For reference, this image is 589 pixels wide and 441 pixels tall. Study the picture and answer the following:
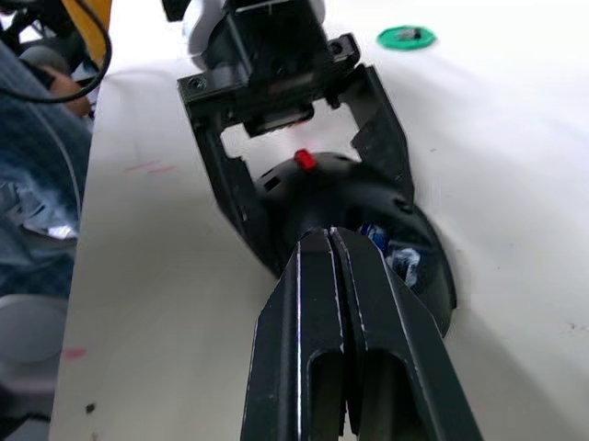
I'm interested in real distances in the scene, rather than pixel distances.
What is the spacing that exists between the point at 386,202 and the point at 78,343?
0.445ft

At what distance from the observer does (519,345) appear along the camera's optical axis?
0.122m

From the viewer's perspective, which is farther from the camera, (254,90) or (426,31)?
(426,31)

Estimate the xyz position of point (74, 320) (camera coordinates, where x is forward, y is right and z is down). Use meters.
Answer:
(0.152, -0.094, 0.044)

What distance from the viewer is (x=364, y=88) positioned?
0.560ft

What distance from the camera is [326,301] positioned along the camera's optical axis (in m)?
0.064

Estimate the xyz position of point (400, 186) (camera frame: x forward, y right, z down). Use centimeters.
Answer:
(15.3, 4.5, -1.3)

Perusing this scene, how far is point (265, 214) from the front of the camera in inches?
5.83

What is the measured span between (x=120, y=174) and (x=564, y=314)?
236 mm

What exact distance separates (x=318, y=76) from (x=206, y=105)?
5.2 cm

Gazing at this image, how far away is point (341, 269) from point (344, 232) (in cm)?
1.5

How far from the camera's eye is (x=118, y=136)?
0.845 feet

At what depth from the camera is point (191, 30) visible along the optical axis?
0.499 ft

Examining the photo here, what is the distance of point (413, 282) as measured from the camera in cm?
12.5

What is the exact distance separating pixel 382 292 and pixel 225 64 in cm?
12.3

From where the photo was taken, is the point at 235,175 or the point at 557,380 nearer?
the point at 557,380

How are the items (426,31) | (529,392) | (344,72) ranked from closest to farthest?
(529,392)
(344,72)
(426,31)

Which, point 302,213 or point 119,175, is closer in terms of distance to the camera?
point 302,213

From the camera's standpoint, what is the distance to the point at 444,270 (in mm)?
130

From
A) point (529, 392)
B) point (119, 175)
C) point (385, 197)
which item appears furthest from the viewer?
point (119, 175)

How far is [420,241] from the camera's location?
133 millimetres

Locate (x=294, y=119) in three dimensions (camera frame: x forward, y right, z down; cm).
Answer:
(18.4, 0.0, -5.0)
